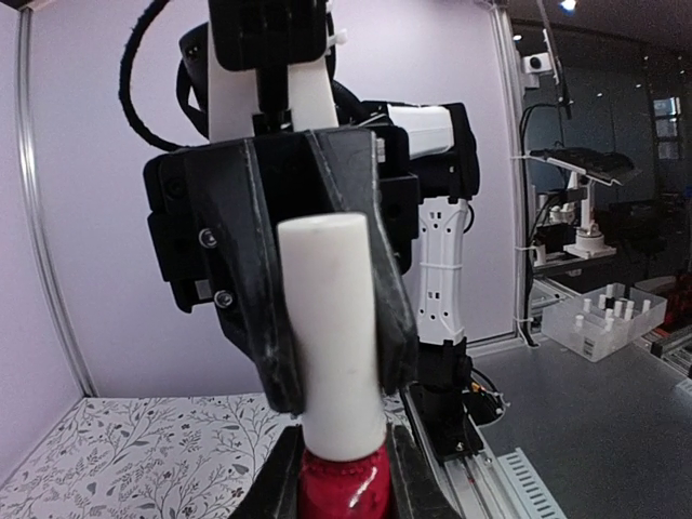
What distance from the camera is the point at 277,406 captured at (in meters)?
0.060

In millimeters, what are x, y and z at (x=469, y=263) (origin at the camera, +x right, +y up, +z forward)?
(254, -17, 707)

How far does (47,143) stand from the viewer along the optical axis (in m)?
0.604

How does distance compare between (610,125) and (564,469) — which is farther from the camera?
(610,125)

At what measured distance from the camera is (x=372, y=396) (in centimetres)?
6.5

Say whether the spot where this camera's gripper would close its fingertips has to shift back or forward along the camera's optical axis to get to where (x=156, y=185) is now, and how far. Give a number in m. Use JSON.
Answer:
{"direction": "forward", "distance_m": 0.026}

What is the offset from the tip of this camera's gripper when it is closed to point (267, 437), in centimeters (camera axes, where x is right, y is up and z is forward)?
(-12.1, -24.3, 44.4)

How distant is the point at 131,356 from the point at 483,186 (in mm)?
829

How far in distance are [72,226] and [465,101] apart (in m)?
0.847

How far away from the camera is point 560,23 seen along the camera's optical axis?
2.852 meters

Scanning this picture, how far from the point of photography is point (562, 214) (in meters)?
1.094

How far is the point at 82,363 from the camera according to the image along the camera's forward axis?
0.705 meters

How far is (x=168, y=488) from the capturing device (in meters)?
0.420

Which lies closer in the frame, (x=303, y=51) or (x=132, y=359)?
(x=303, y=51)

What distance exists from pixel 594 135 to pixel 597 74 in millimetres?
710

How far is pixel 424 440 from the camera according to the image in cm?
48.4

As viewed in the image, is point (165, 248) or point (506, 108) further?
point (506, 108)

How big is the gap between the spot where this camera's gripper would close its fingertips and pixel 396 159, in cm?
10.4

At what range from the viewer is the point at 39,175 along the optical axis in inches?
24.31

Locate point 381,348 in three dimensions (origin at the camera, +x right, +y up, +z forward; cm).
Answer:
(0.7, -1.7, 6.5)

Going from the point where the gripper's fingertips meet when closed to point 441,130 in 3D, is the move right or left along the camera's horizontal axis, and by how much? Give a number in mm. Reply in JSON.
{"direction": "right", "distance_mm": 114}

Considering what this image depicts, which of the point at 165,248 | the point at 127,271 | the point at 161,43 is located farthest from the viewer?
the point at 127,271

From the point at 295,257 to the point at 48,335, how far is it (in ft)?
2.884

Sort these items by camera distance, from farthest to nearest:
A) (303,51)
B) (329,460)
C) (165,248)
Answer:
1. (165,248)
2. (303,51)
3. (329,460)

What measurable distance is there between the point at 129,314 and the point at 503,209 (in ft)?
2.643

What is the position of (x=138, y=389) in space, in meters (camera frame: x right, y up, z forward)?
(-0.473, -0.314, 0.729)

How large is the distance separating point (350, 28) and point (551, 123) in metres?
3.278
